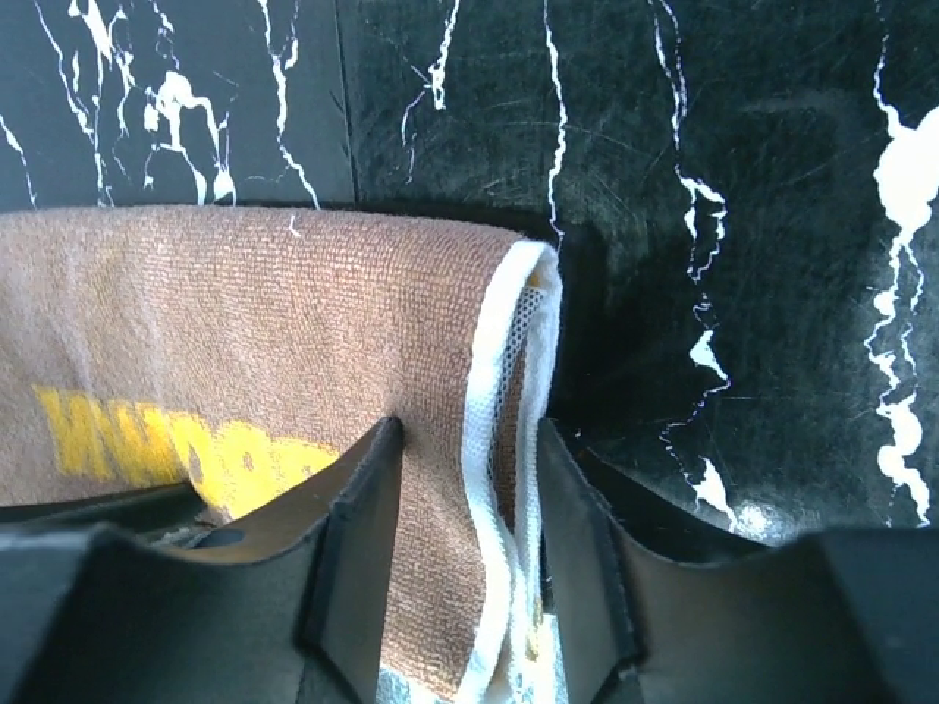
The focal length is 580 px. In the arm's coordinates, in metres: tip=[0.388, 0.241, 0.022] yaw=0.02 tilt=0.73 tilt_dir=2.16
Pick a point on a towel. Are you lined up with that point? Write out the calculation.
Towel: pixel (216, 348)
Where the gripper would land if lowered vertically: (468, 433)
Gap right in the picture ~ -0.077 m
Gap up in the picture ~ 0.018 m
Picture right, in the arm's axes = (cos(yaw), sin(yaw)) = (cos(0.02), sin(0.02)) = (1.000, 0.020)
Picture up, in the arm's axes = (-sin(yaw), cos(yaw)) = (-0.020, 1.000)
Move = gap right * picture right + gap up * picture up = -0.077 * (1.000, 0.020) + 0.018 * (-0.020, 1.000) = (-0.077, 0.016) m
Target = tip + move = (0.388, 0.241) + (-0.077, 0.016) = (0.311, 0.257) m
Length of the move = sqrt((-0.077)**2 + 0.016**2) = 0.079 m
Lined up (within 0.02 m)? 0.079 >= 0.02, so no
